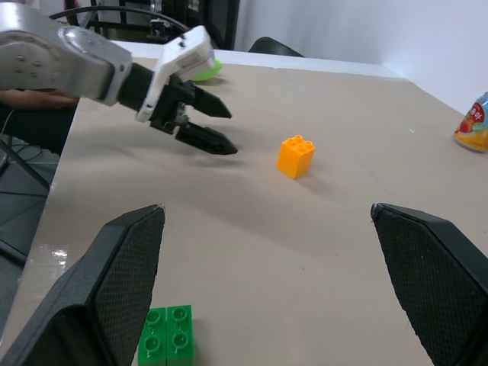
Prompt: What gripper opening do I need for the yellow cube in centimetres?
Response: 4 cm

